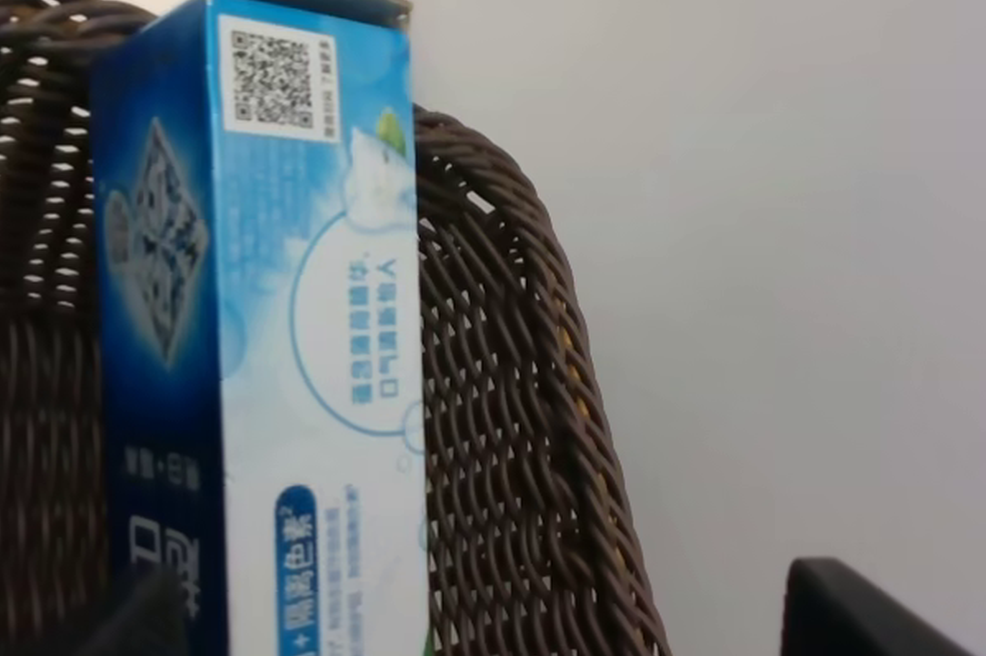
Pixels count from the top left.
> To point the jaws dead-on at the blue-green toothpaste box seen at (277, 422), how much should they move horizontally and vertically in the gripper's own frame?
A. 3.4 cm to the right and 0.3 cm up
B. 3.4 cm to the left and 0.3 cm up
B.
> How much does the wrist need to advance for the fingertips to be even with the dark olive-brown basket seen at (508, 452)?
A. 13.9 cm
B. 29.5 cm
A.
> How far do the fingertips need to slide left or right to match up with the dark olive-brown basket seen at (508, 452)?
1.0 cm to the right
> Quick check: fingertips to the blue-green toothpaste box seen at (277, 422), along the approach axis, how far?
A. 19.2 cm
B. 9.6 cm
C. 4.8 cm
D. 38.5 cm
C.
